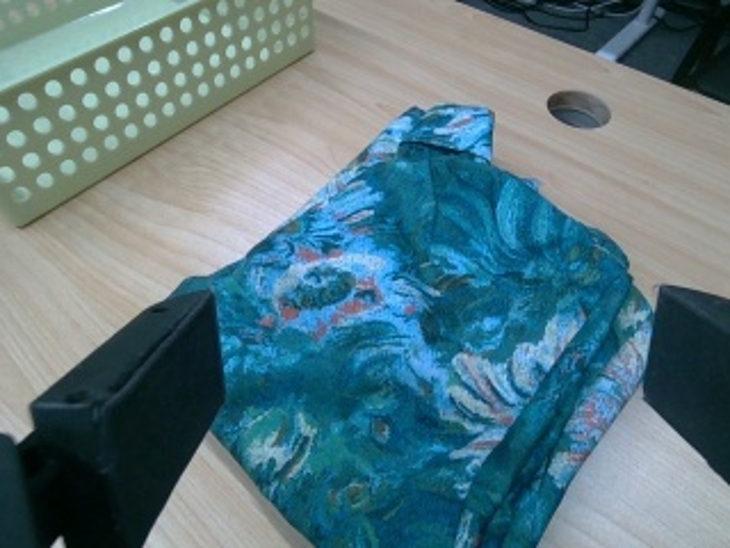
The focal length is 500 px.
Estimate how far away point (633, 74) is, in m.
0.421
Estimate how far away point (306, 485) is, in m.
0.207
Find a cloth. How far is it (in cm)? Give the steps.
Location: (436, 316)
Opposite edges: (308, 201), (551, 515)
Span in the image = √((551 - 308)² + (515 - 201)²) = 397 px
Actual span ≈ 20.0 cm
Distance = focal length · actual span / span in the image = 500 · 20.0 / 397 = 25.2 cm
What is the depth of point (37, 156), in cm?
28.1
